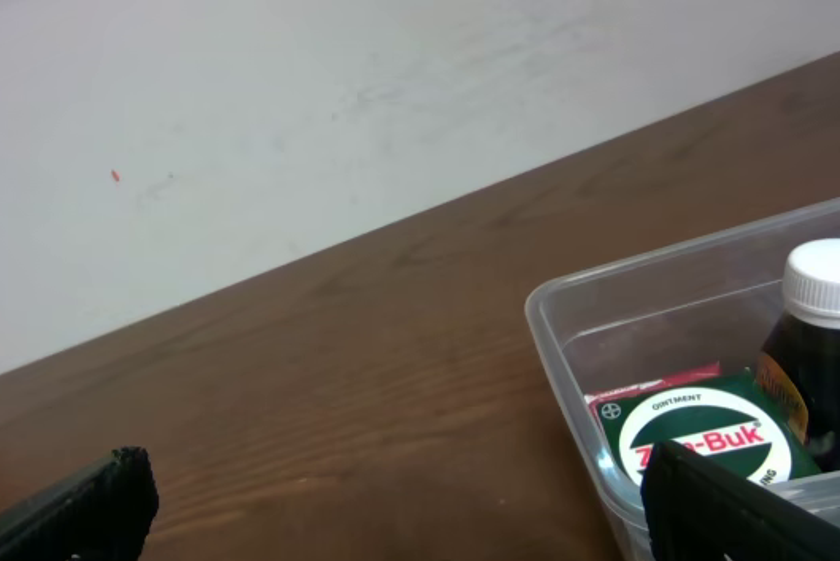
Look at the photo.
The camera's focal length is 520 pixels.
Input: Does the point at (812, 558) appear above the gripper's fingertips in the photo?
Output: No.
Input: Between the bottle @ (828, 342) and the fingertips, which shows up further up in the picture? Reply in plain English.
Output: In the picture, the bottle @ (828, 342) appears further up.
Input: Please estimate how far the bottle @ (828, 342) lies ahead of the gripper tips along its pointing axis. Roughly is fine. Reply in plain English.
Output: 8 centimetres forward.
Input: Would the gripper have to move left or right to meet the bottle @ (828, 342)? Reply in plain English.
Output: Right, no doubt.
